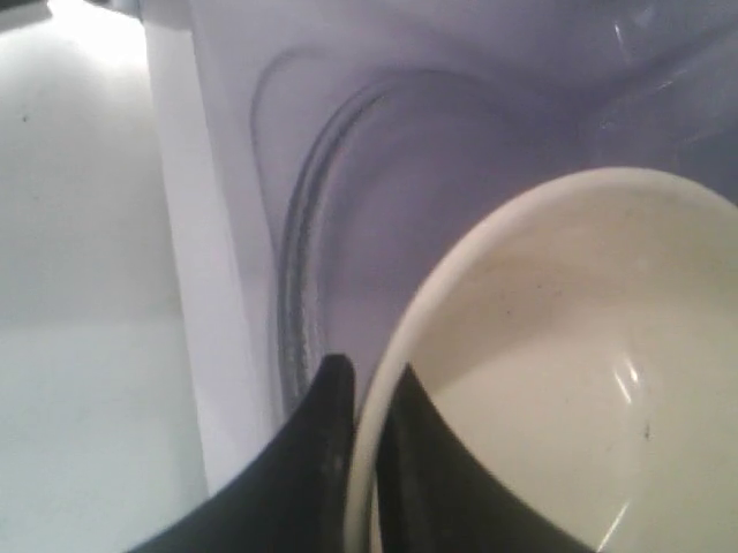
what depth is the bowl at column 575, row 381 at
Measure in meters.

about 0.157 meters

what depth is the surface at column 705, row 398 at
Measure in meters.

about 0.155 meters

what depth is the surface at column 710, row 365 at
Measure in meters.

about 0.154 meters

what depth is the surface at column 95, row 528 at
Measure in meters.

about 0.139 meters

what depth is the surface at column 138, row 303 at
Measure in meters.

about 0.167 meters

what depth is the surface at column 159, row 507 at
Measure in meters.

about 0.150 meters

